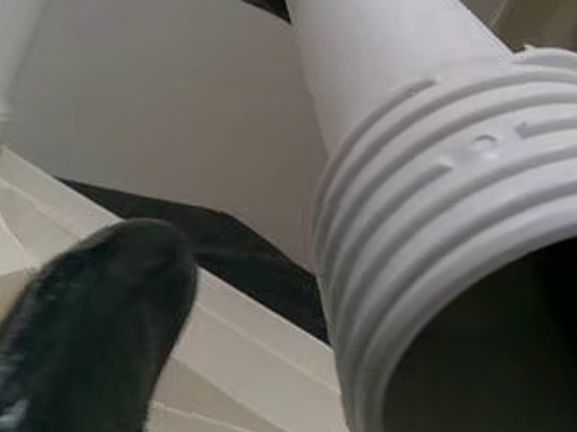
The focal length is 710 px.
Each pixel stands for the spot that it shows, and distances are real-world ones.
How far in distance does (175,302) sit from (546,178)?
5.1 centimetres

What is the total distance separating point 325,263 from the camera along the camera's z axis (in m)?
0.079

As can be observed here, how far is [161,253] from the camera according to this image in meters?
0.091

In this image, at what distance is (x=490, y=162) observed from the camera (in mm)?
65

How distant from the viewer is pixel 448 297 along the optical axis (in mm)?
62

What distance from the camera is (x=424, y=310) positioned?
6.3 centimetres

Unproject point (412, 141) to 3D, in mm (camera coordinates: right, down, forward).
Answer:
(13, -8, 73)

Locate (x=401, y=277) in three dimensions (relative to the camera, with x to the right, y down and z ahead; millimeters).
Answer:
(10, 6, 65)

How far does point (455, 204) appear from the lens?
0.216ft

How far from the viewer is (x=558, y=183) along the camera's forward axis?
0.060 metres

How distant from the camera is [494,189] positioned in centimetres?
6.4

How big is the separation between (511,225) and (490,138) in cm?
1.1

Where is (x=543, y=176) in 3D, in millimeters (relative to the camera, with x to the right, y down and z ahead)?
(22, -3, 62)

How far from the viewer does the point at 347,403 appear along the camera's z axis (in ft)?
0.244
